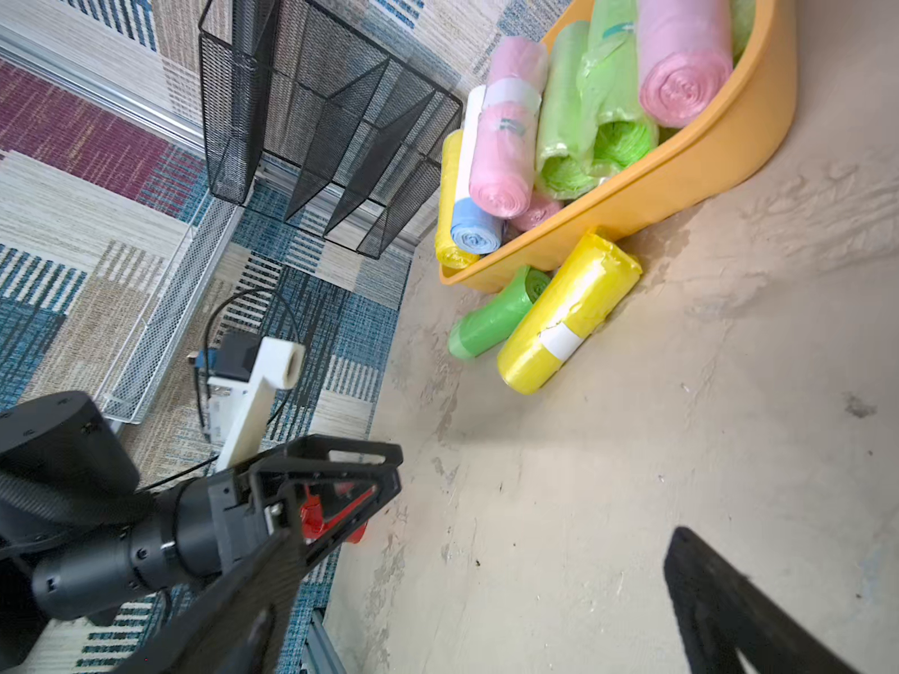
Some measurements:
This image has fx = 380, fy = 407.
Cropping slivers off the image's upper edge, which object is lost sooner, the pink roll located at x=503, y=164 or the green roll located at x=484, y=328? the pink roll
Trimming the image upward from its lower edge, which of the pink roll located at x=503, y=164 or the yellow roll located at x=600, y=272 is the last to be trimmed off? the pink roll
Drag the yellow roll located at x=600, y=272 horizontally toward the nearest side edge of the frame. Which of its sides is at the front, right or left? right
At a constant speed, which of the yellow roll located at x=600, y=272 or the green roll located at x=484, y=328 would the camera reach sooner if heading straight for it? the yellow roll
